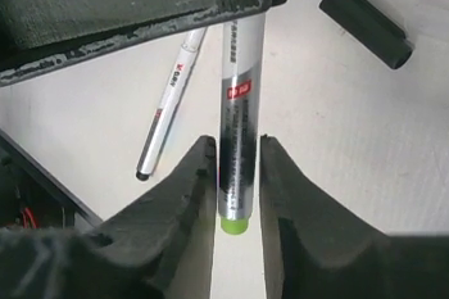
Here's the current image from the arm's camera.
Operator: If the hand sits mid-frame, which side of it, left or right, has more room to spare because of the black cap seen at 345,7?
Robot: left
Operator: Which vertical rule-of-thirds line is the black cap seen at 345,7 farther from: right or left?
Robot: left
